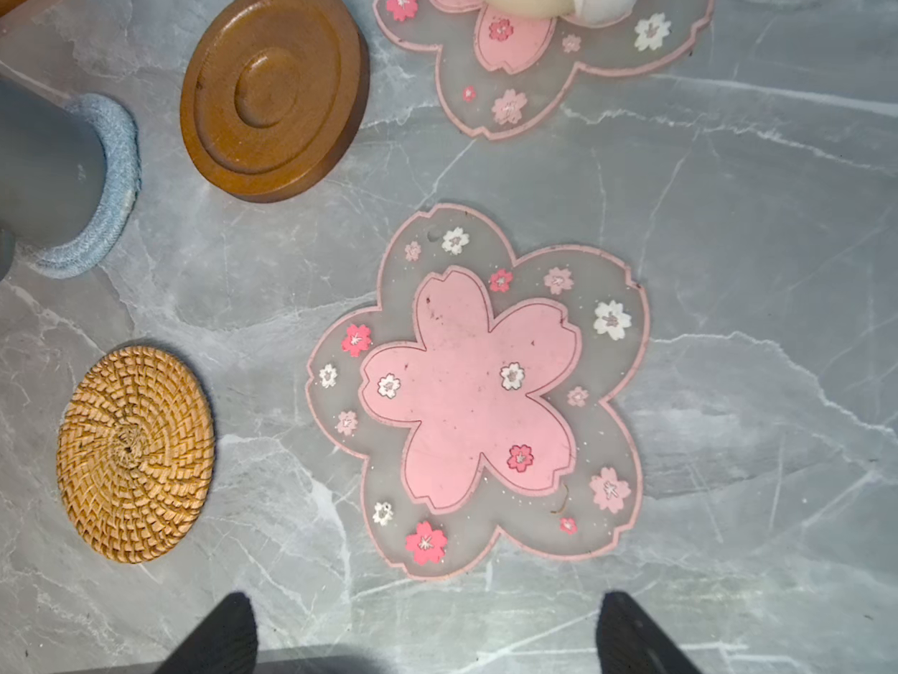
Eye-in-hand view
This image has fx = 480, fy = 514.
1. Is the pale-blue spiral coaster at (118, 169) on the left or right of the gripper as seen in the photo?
Left.
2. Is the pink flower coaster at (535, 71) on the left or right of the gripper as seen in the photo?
Right.
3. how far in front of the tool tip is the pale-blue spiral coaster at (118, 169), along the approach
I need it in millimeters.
232 mm.
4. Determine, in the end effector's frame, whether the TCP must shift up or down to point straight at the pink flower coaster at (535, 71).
Up.
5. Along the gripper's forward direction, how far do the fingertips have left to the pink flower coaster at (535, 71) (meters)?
0.182 m.
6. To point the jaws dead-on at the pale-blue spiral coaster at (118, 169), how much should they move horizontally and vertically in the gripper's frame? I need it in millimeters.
Left 183 mm; up 46 mm.
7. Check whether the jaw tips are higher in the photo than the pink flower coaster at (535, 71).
No.
